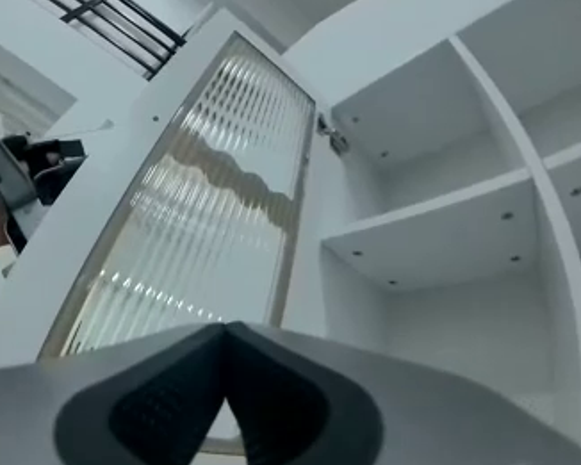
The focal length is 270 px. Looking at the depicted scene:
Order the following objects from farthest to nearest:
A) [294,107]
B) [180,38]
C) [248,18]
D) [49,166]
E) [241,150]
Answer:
[248,18], [180,38], [294,107], [241,150], [49,166]

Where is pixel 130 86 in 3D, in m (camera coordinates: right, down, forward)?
(-0.976, -0.915, 1.327)

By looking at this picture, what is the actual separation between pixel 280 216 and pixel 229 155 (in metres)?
0.102

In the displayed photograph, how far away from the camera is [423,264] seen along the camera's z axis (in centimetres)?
41.2

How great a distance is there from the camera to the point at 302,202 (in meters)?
0.389

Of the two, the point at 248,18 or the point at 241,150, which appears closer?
the point at 241,150

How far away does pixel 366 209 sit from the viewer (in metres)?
0.541

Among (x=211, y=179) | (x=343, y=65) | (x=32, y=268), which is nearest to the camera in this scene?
(x=32, y=268)

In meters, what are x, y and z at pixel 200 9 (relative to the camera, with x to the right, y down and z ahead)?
(-1.024, -2.853, 2.601)

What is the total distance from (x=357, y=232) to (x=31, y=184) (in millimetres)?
366

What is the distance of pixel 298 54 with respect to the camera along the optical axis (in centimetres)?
172.1

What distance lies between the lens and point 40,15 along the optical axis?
87.2 cm

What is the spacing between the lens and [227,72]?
0.344m

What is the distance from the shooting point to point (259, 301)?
0.962 feet

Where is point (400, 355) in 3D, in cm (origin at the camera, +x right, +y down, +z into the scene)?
(19.7, 21.6, 47.0)

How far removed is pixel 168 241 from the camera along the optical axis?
0.230 metres

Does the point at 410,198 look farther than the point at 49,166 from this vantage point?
Yes

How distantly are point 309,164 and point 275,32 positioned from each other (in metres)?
3.782

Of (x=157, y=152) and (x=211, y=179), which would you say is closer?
(x=157, y=152)

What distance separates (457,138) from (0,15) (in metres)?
2.340

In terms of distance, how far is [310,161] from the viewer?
435 millimetres

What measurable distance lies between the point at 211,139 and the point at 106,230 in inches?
6.47
